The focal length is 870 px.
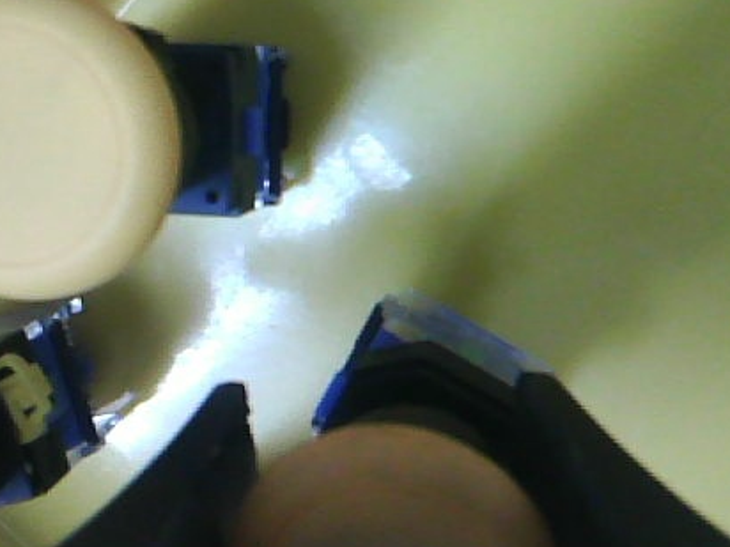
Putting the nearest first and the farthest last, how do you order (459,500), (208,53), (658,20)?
(459,500)
(208,53)
(658,20)

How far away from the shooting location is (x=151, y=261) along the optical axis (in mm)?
187

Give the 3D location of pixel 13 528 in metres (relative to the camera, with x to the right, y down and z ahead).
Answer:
(-0.079, 0.057, 0.204)

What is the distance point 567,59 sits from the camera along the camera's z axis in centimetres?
16.7

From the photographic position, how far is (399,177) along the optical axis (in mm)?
177

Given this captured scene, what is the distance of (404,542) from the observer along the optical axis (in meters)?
0.085

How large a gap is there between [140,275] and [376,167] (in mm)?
56

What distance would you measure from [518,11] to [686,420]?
89mm

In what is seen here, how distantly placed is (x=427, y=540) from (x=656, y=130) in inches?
4.35

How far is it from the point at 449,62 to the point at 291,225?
47mm

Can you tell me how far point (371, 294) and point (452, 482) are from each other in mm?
96

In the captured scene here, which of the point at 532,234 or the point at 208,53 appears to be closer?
the point at 208,53

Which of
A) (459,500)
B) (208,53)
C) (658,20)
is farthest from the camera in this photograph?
(658,20)

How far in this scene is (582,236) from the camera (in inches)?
6.85

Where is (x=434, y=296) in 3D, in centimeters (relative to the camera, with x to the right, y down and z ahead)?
(1.4, 0.5, 18.0)

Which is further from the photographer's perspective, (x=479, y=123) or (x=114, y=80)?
(x=479, y=123)

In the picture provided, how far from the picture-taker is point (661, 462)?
18.2 cm

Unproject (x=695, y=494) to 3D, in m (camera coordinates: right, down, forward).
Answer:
(0.067, 0.045, 0.182)

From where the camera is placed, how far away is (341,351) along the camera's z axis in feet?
0.610

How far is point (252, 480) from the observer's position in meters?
0.103

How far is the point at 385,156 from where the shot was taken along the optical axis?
0.176m

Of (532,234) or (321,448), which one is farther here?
(532,234)

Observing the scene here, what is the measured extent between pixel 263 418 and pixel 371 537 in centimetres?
10.9
